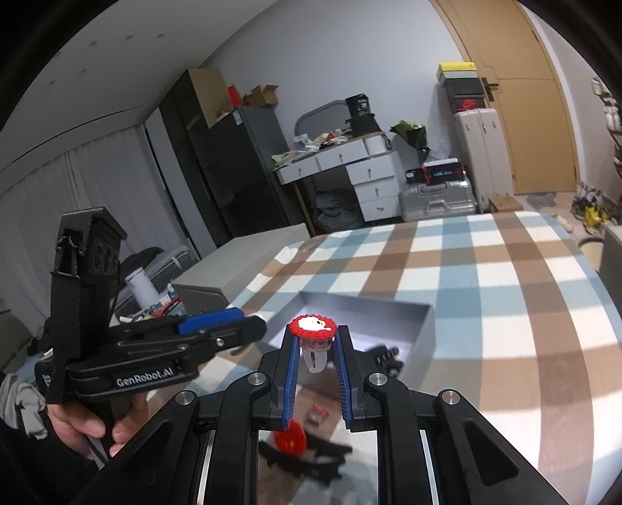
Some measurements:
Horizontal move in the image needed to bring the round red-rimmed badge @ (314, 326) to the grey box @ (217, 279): left.
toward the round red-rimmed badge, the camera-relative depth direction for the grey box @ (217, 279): closer
